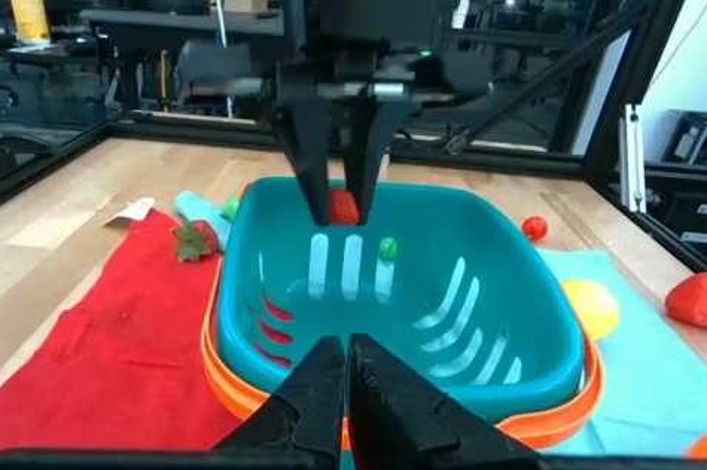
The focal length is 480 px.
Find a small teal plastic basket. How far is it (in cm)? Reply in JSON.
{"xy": [460, 305], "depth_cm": 33.1}
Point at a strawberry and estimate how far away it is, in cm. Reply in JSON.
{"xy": [704, 299], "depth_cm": 37.1}
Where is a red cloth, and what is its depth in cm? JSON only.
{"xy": [109, 388], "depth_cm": 27.8}
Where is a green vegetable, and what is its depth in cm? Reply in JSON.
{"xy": [387, 246], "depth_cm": 37.5}
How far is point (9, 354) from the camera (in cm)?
29.8
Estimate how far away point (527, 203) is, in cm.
60.3
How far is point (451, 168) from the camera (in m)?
0.699
